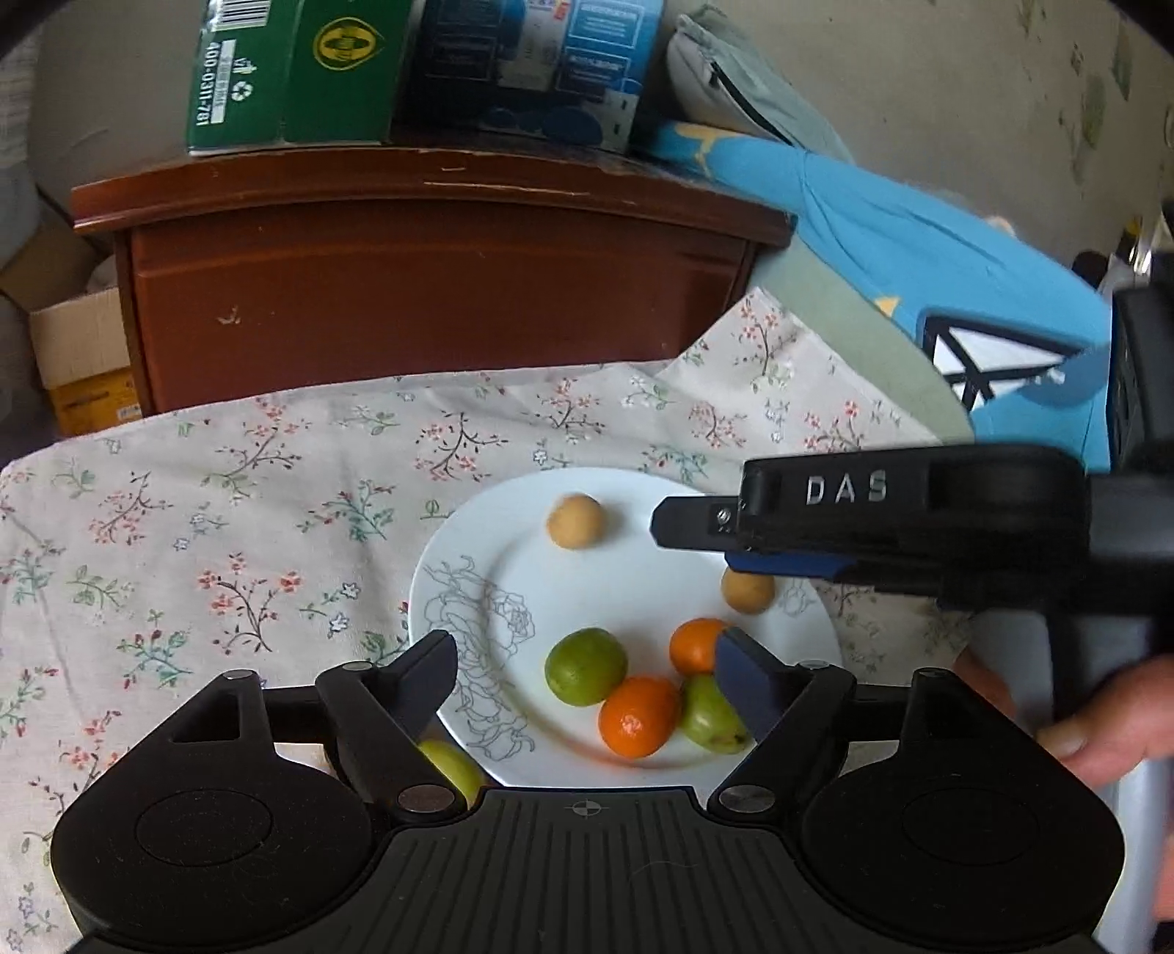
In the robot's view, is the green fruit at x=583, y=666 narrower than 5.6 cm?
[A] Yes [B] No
A
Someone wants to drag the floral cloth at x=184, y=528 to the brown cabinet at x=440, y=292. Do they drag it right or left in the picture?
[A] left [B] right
B
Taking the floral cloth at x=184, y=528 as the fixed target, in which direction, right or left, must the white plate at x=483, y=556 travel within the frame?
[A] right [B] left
B
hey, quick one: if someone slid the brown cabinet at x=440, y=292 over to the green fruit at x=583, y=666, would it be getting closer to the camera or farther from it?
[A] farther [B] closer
B
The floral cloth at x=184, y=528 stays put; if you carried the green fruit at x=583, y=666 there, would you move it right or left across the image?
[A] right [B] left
B
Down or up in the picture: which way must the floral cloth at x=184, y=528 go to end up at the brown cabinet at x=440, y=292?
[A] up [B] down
A
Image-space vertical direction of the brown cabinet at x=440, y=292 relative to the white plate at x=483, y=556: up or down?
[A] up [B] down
A
